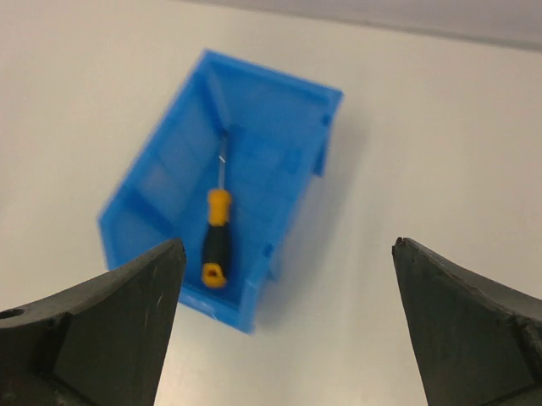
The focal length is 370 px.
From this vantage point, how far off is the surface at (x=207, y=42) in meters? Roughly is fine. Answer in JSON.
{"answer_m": 0.54}
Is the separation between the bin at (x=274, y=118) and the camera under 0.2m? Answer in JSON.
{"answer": false}
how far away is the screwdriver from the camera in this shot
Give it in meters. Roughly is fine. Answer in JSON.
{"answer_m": 0.39}
